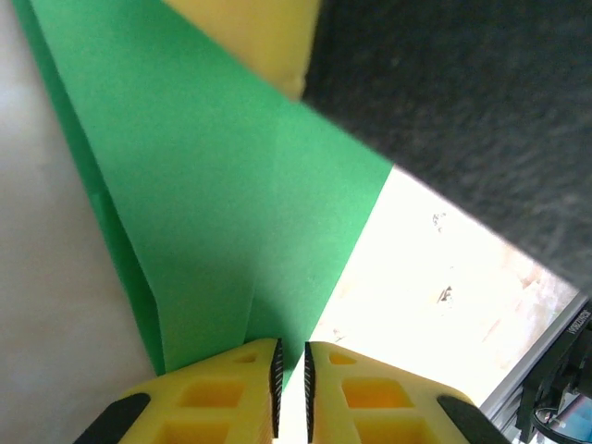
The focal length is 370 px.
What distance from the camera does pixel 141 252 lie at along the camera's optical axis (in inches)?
2.59

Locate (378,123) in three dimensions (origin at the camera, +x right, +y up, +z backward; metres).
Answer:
(0.007, 0.008, -0.027)

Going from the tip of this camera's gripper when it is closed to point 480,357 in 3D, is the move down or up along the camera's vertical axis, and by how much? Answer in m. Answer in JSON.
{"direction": "down", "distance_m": 0.038}

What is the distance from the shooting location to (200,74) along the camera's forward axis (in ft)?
0.208

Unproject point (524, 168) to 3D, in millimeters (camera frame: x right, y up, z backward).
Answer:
(17, 4, -26)

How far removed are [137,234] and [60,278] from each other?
0.046ft

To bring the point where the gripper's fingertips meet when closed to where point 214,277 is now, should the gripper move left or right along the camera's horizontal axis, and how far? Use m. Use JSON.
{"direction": "left", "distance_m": 0.017}

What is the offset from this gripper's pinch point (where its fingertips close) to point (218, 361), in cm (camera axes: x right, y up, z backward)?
(-1.6, 0.5, 1.7)

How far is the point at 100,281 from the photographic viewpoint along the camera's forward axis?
0.064 meters

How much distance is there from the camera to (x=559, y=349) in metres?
0.295

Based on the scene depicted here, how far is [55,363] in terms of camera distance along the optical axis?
6.3cm

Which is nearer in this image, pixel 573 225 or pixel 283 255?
pixel 573 225

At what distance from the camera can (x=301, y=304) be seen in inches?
3.76

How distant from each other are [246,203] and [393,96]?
54mm

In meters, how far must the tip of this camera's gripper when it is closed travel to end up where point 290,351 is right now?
0.004

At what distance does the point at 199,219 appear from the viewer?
0.233ft

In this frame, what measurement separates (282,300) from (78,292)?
0.045m

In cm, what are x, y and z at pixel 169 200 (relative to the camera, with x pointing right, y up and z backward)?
(-2.2, 0.5, -6.6)

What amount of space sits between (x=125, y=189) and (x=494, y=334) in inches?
8.34

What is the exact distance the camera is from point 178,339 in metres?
0.075

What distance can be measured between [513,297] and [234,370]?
0.634 feet

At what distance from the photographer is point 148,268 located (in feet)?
0.221

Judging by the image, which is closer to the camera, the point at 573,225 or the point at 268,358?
the point at 573,225

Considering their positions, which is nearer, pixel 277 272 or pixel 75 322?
pixel 75 322

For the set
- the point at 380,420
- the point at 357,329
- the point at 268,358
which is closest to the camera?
the point at 380,420

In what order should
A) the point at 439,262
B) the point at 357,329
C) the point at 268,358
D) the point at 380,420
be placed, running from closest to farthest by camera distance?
the point at 380,420 → the point at 268,358 → the point at 357,329 → the point at 439,262
